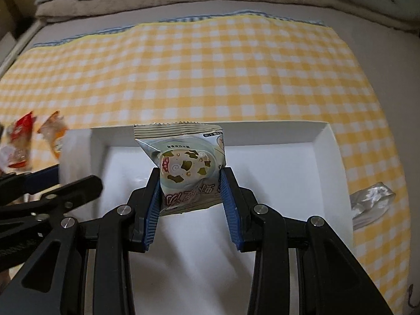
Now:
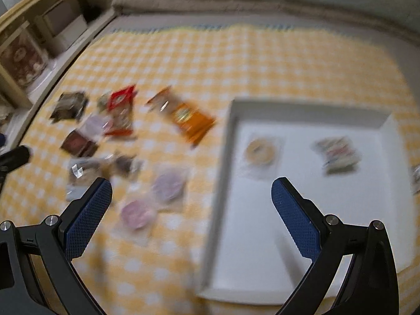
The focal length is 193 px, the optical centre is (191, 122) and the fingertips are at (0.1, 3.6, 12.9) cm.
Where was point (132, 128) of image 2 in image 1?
[28, 159]
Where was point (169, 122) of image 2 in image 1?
[52, 152]
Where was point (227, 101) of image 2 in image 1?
[105, 123]
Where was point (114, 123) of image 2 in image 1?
[14, 155]
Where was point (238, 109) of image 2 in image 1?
[102, 138]
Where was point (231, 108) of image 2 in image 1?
[91, 137]
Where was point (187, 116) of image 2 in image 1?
[61, 147]
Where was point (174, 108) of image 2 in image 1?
[55, 137]
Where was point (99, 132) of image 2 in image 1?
[6, 163]
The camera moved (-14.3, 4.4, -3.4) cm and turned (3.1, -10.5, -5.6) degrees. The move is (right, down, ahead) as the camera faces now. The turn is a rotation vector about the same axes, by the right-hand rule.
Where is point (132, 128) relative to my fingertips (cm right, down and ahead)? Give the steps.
Match in image 1: (28, 159)
Lens distortion: too large to triangulate
Depth ≈ 32.4 cm
Right of the camera ≈ -10.2 cm
Down from the camera ≈ 1.0 cm
Offset = (right, down, depth) - fingertips = (-10.2, 1.0, 32.4) - (0.1, 3.6, 12.9) = (-10.3, -2.6, 19.5) cm
Between the fingers? no
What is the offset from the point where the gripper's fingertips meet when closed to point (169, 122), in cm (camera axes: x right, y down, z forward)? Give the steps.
Match in image 1: (52, 152)
Lens distortion: too large to triangulate
Depth ≈ 32.9 cm
Right of the camera = (x - centre x) · depth / focal length = (169 - 191) · 32.9 / 193 = -3.8 cm
Down from the camera = (y - centre y) · depth / focal length = (122 - 122) · 32.9 / 193 = 0.0 cm
Offset = (right, down, depth) - fingertips = (-3.8, 0.0, 32.9) - (0.1, 3.6, 12.9) = (-3.9, -3.6, 20.0) cm
Between the fingers? no
